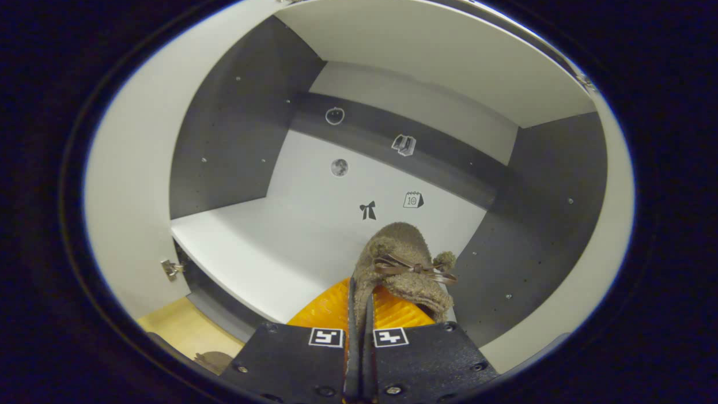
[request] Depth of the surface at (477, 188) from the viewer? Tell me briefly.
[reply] It's roughly 31.7 cm from the lens.
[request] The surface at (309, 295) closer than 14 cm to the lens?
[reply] no
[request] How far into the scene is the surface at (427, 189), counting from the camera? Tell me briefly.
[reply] I'd say 34.5 cm.
